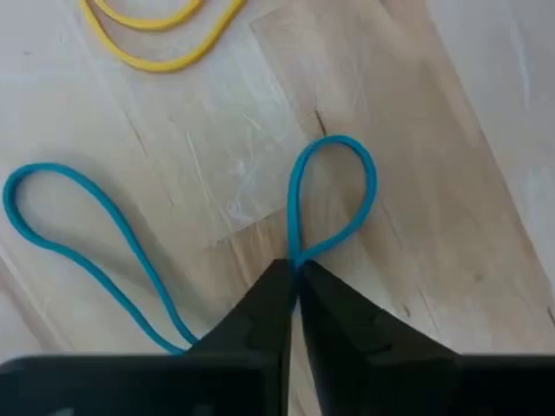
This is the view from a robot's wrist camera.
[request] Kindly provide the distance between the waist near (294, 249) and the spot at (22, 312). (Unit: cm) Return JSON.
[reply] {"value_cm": 8.2}
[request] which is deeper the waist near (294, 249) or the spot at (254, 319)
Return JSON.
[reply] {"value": "waist near (294, 249)"}
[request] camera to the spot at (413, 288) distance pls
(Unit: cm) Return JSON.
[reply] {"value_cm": 10.8}
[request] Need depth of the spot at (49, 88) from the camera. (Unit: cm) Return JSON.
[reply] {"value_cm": 9.7}
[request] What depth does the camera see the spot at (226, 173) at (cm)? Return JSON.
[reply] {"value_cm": 10.2}
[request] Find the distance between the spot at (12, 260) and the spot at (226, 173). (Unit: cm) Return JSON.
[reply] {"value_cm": 6.7}
